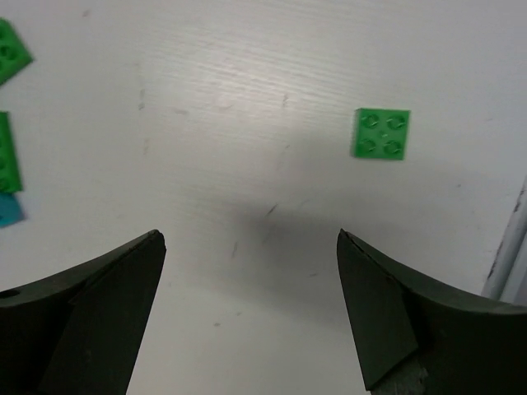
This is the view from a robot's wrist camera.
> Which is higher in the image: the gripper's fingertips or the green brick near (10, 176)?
the green brick near (10, 176)
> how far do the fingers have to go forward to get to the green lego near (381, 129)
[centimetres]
8.5 centimetres
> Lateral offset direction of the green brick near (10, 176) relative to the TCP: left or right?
left
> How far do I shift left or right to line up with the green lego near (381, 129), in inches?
3.2 inches to the right
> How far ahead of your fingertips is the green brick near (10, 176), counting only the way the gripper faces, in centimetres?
9.3 centimetres
